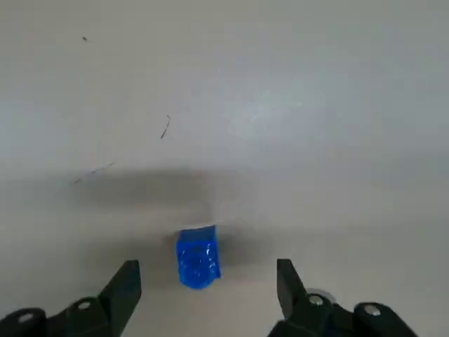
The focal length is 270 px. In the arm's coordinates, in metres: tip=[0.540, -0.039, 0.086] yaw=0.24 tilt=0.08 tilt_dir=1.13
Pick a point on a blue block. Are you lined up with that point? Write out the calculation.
Blue block: pixel (197, 257)
Spot straight below the gripper: (211, 240)
Gap right in the image ~ -0.009 m
Gap up in the image ~ -0.008 m
Image right, in the arm's axes = (cos(yaw), sin(yaw)) = (cos(0.24), sin(0.24)) = (0.971, 0.238)
Image up, in the arm's axes = (-sin(yaw), cos(yaw)) = (-0.238, 0.971)
Move = gap right * image right + gap up * image up = -0.009 * (0.971, 0.238) + (-0.008) * (-0.238, 0.971) = (-0.007, -0.010) m
Target = tip + move = (0.540, -0.039) + (-0.007, -0.010) = (0.533, -0.049) m
Length of the move = sqrt((-0.007)**2 + (-0.010)**2) = 0.012 m
Lined up (within 0.02 m)? 0.012 < 0.02, so yes
